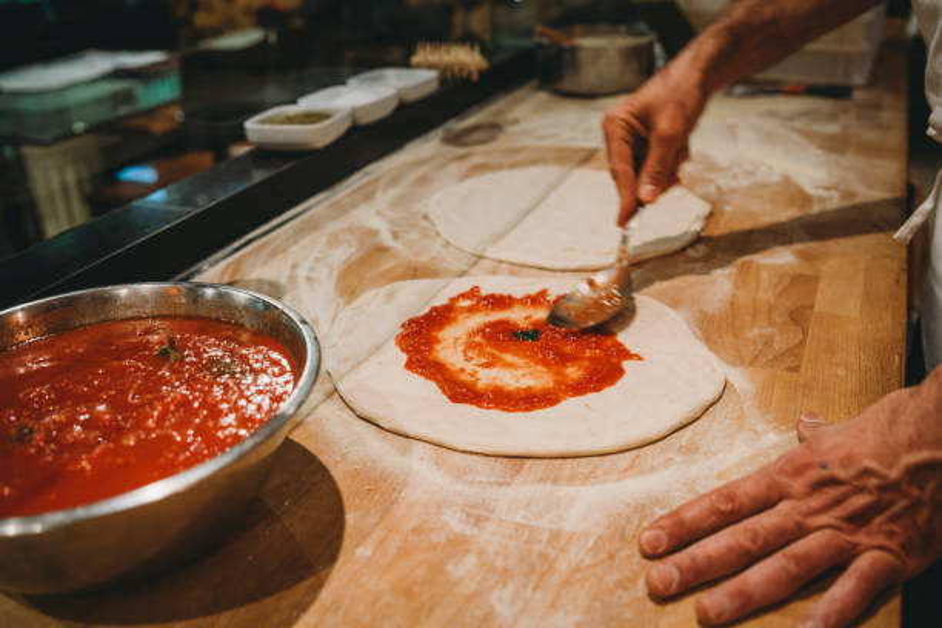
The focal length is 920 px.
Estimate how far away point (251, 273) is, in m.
0.857
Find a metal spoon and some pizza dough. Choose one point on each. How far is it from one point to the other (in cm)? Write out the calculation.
Metal spoon: pixel (597, 294), depth ≈ 76.2 cm
Pizza dough: pixel (530, 431), depth ≈ 64.1 cm
Difference across the image ≈ 11.7 cm
Depth difference = 76.2 - 64.1 = 12.1 cm
Distance = sqrt(difference across the image^2 + depth difference^2) = sqrt(11.7^2 + 12.1^2) = 16.8 cm
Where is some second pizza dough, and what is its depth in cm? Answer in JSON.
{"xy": [557, 219], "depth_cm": 95.6}
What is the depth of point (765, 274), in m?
0.840
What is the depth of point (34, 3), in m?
1.271
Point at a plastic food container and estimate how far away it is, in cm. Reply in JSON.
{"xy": [297, 130], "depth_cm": 99.4}
